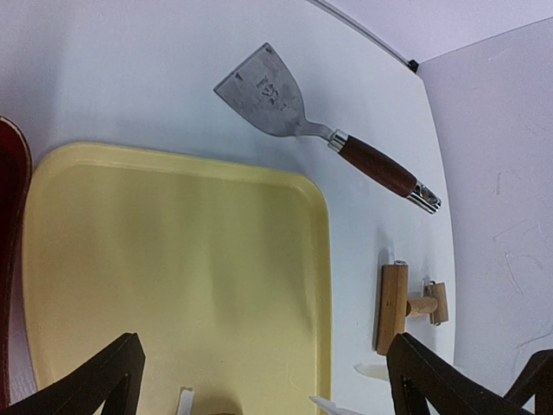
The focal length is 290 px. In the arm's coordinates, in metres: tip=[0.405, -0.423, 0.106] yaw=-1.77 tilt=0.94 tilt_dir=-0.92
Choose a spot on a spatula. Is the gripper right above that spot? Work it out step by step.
Spatula: pixel (263, 96)
Spot straight below the gripper: (165, 311)
Error right in the picture ≈ 0.074 m
Error up in the picture ≈ 0.170 m
Picture right, in the arm's axes = (cos(yaw), sin(yaw)) = (cos(-1.77), sin(-1.77)) = (-0.198, -0.980)
Picture up, in the arm's axes = (-sin(yaw), cos(yaw)) = (0.980, -0.198)
Move = error right × picture right + error up × picture up = 0.074 × (-0.198, -0.980) + 0.170 × (0.980, -0.198) = (0.152, -0.106) m
Target = tip + move = (0.405, -0.423) + (0.152, -0.106) = (0.557, -0.529) m
Length of the move = √(0.152² + (-0.106)²) = 0.185 m
Lined up (within 0.02 m)? 0.185 ≥ 0.02, so no
